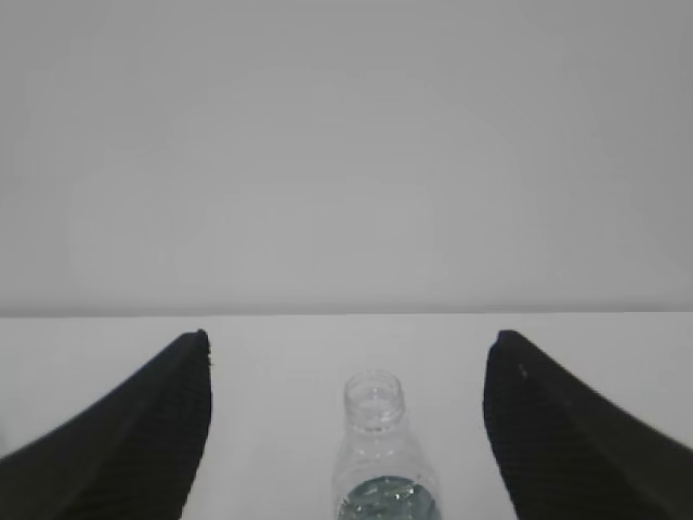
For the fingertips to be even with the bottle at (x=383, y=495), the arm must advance 10.8 centimeters.
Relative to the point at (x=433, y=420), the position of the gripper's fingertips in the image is higher.
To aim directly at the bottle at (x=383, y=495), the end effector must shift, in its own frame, down.
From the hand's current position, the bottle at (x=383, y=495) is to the right.
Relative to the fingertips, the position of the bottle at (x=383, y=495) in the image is lower.
